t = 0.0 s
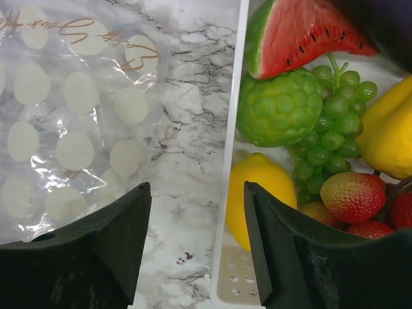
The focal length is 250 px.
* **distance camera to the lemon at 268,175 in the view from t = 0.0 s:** 20.9 cm.
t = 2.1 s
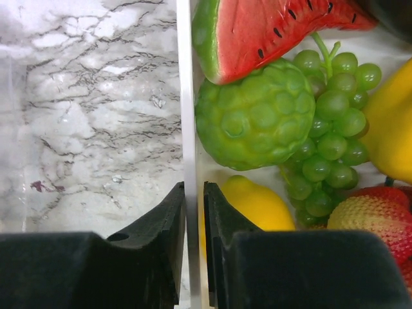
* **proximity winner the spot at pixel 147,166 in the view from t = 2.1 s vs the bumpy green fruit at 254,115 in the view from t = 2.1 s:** The bumpy green fruit at 254,115 in the view from t = 2.1 s.
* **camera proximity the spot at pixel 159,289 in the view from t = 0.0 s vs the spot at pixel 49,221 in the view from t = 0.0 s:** The spot at pixel 49,221 in the view from t = 0.0 s.
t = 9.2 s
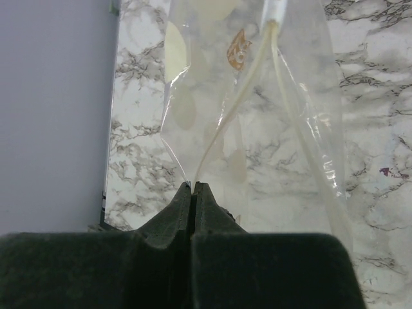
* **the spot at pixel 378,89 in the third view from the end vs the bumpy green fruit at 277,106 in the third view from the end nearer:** The bumpy green fruit at 277,106 in the third view from the end.
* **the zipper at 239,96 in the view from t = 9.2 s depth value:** 37.2 cm.
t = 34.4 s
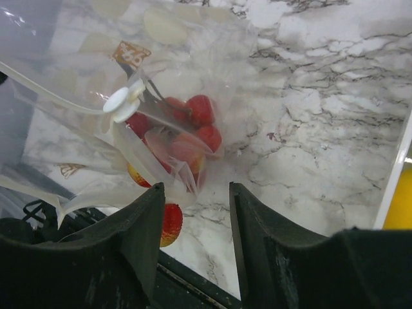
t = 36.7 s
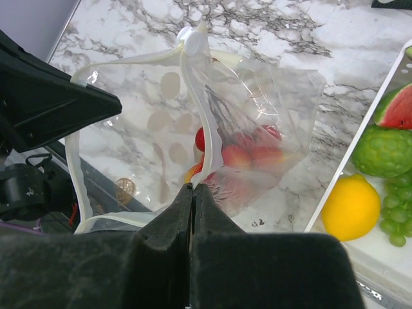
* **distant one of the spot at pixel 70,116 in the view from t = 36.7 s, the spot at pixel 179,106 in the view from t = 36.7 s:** The spot at pixel 179,106 in the view from t = 36.7 s.
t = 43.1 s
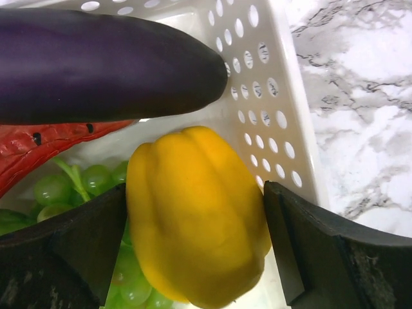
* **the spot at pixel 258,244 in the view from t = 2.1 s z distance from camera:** 3.2 cm.
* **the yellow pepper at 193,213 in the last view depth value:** 10.9 cm.
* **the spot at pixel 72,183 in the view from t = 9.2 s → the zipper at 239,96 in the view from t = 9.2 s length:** 43.5 cm.
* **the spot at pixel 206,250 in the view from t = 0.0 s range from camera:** 28.2 cm.
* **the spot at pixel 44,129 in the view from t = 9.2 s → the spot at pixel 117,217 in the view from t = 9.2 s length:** 23.7 cm.
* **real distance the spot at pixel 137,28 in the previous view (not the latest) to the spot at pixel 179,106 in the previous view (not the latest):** 20.0 cm.
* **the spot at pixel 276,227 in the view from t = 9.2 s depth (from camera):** 33.9 cm.
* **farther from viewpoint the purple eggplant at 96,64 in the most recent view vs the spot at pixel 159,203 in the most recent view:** The spot at pixel 159,203 in the most recent view.
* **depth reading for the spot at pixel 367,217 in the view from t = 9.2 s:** 27.6 cm.
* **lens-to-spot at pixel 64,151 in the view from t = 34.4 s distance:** 49.0 cm.
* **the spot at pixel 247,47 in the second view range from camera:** 11.7 cm.
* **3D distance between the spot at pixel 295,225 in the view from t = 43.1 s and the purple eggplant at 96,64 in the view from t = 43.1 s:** 9.9 cm.
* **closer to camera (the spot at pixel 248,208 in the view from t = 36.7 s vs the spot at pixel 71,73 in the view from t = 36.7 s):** The spot at pixel 248,208 in the view from t = 36.7 s.
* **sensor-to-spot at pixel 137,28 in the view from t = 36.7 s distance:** 51.6 cm.
